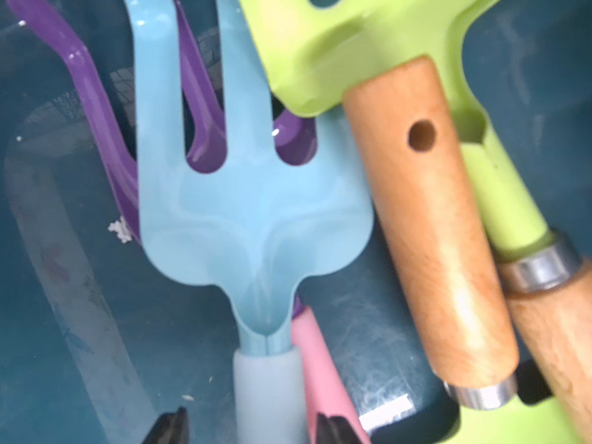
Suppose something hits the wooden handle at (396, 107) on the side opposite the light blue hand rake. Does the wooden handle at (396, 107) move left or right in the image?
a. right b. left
b.
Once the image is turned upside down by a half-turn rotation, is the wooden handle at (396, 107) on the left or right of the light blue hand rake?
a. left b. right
a.
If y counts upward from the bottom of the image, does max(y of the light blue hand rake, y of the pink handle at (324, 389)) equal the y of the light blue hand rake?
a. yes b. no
a.
